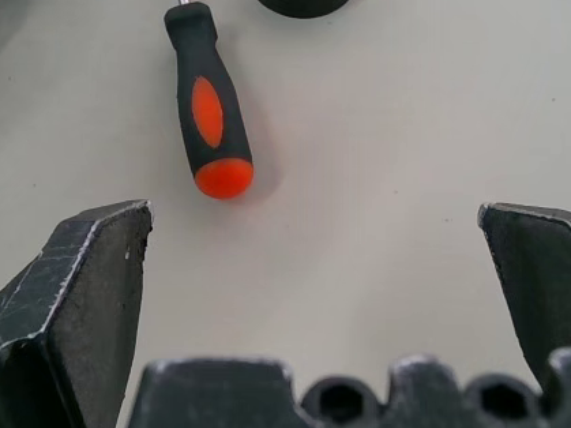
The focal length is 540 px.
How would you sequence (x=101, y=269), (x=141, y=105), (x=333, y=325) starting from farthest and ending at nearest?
(x=141, y=105) > (x=333, y=325) > (x=101, y=269)

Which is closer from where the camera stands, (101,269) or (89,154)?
(101,269)

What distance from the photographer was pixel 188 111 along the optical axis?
0.688 feet

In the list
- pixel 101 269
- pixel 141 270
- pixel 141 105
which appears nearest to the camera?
pixel 101 269

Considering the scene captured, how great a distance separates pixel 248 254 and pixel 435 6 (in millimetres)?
144

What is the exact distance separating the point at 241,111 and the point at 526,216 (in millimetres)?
162

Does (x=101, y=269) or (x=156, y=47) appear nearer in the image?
(x=101, y=269)

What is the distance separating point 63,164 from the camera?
0.229 meters

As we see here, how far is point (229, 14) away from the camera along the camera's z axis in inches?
9.97

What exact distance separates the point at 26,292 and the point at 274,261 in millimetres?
143

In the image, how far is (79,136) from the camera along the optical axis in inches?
9.19

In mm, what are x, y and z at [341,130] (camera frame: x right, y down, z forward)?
(23, -35, 224)

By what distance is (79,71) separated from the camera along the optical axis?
24.6 centimetres

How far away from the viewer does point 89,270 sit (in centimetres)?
7.1

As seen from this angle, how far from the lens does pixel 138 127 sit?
0.234 meters

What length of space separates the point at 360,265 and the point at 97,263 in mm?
135

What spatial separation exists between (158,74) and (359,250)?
0.122 meters

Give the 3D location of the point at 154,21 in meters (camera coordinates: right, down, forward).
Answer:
(-0.062, -0.092, 0.255)

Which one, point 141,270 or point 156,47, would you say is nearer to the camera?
point 141,270

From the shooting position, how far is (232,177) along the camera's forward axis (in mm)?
201

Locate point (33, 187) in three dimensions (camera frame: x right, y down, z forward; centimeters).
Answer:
(-10.5, -1.1, 22.5)

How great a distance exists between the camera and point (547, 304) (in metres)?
0.083

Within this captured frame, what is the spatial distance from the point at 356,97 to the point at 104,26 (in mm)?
126
